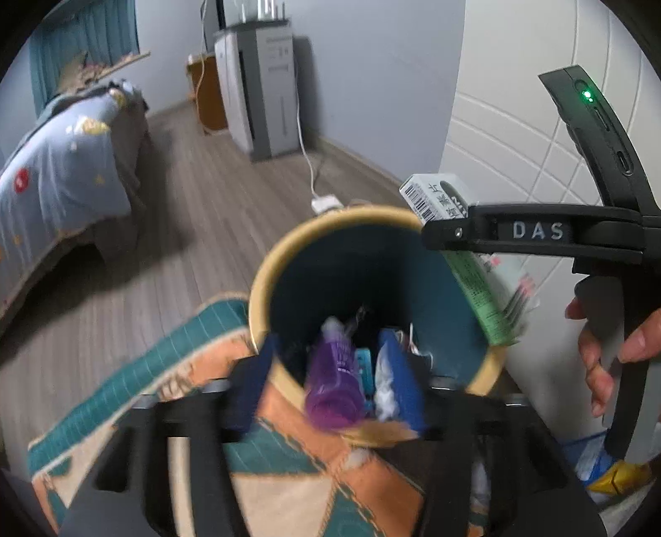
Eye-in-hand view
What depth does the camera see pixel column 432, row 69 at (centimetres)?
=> Around 41.1 cm
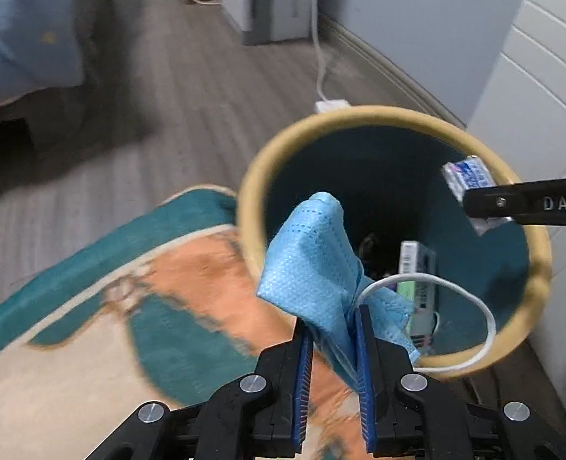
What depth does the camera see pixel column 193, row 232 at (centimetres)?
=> Around 24.9 cm
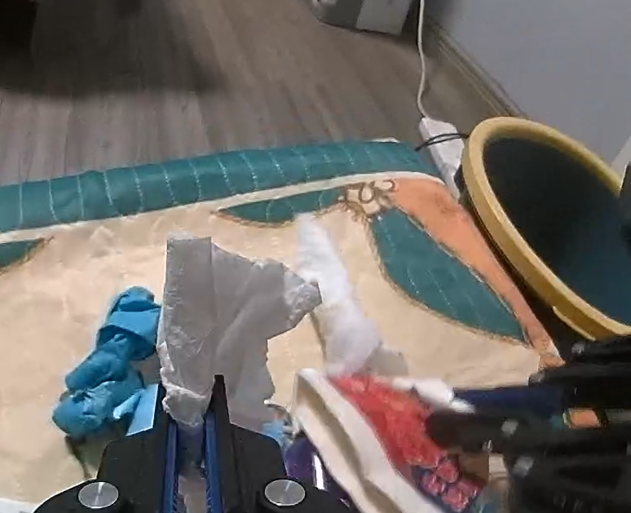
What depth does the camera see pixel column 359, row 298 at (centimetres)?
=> Around 30.2 cm
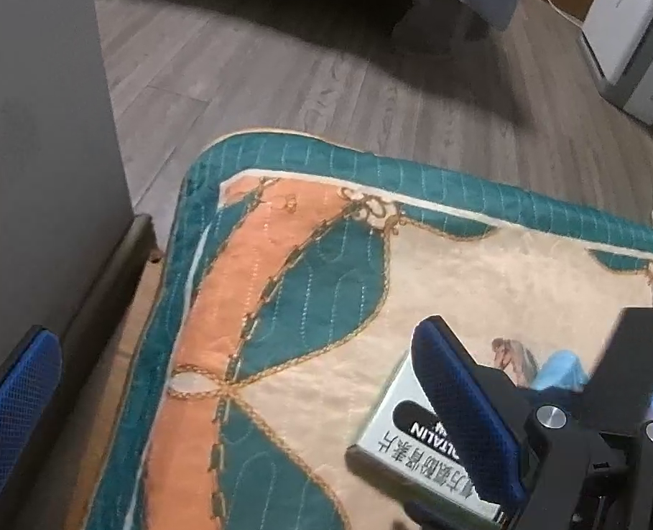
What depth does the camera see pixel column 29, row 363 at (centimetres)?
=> Around 8.0 cm
